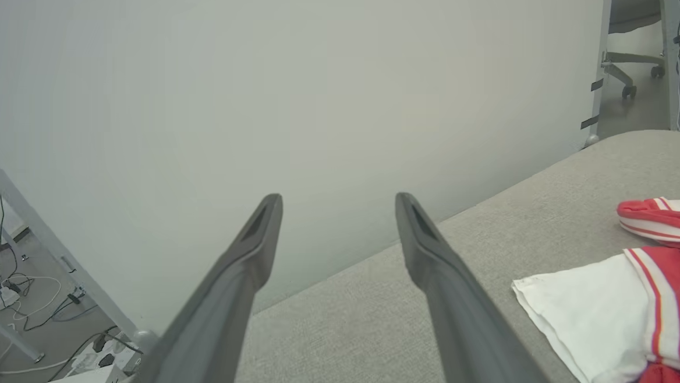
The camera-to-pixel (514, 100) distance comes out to 622 millimetres.
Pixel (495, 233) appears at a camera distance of 382 millimetres.
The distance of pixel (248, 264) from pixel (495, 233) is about 382 millimetres.
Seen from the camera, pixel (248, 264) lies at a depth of 77 millimetres.
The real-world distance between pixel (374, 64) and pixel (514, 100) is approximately 347 millimetres.
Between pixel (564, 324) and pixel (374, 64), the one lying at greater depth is pixel (374, 64).
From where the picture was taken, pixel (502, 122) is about 636 millimetres away.
